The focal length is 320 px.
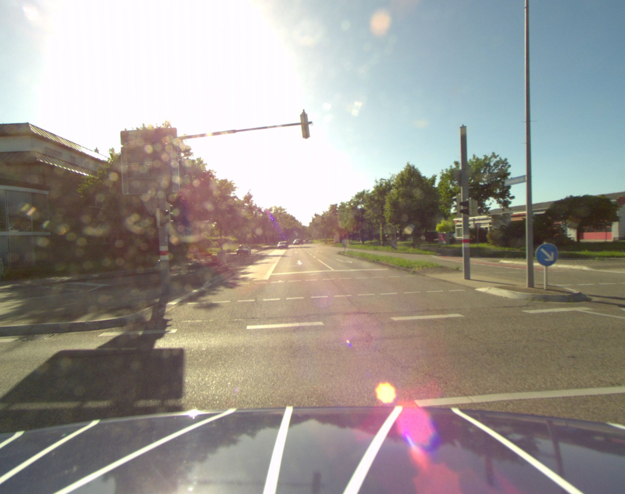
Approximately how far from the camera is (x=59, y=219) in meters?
26.0

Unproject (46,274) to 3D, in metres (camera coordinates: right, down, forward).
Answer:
(-15.69, 1.63, 17.83)

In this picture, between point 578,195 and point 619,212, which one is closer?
point 578,195

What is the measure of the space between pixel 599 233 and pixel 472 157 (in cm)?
1527

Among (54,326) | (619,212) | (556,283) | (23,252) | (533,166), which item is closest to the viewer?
(54,326)

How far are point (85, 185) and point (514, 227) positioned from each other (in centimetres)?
3868

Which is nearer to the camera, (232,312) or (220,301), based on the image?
(232,312)

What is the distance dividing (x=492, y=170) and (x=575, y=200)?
9198mm

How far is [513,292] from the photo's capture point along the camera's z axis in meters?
9.50

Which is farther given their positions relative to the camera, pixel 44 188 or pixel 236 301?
pixel 44 188

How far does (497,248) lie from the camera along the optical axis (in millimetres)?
32733

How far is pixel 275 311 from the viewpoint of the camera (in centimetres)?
822

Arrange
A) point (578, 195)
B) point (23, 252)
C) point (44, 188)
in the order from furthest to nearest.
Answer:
point (578, 195) → point (44, 188) → point (23, 252)

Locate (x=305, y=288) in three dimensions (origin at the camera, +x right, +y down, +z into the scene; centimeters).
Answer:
(-34, 157, 1211)

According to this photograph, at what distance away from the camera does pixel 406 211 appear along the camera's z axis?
35435 millimetres

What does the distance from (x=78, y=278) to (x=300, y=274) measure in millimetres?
12797

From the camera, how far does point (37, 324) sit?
673cm

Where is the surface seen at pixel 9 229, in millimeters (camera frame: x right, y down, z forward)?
(-21579, -1236, 21322)

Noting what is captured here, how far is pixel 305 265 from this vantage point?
2130 centimetres

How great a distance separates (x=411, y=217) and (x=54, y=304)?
3206cm

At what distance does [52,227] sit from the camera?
2523cm

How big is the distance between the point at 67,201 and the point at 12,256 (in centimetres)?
729

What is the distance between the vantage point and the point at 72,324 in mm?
6620
